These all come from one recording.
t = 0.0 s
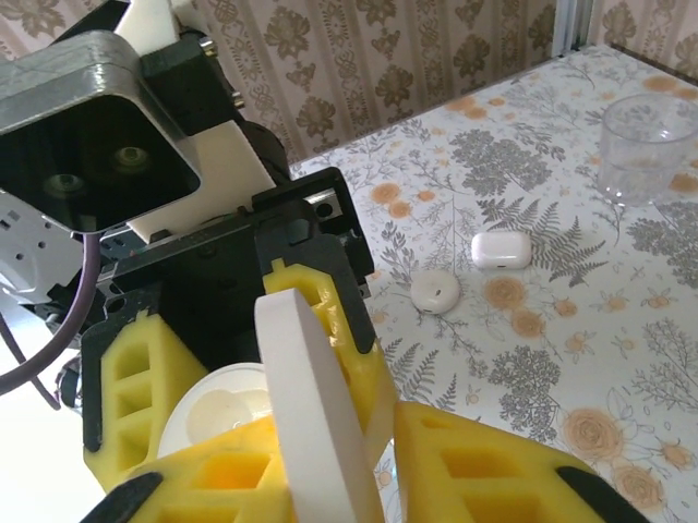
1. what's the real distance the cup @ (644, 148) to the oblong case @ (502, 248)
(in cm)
15.6
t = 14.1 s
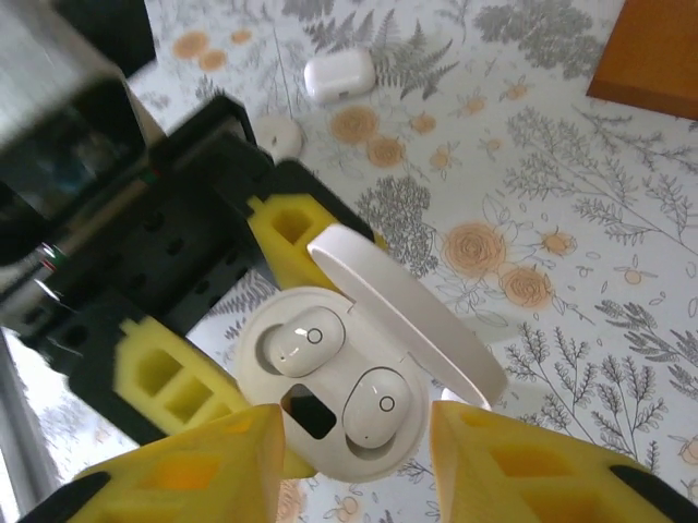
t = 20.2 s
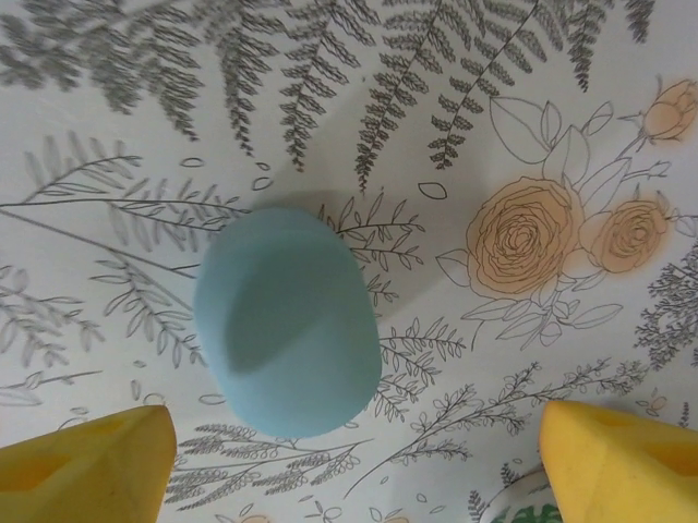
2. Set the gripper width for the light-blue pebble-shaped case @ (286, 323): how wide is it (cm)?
4.1
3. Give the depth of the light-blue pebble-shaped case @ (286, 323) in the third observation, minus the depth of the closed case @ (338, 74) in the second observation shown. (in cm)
-25.7
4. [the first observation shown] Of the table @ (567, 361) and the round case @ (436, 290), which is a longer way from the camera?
round case
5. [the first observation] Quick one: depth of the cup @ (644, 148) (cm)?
39.2
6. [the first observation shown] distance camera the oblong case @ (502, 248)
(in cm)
43.7
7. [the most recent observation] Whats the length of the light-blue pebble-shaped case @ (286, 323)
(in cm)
6.0
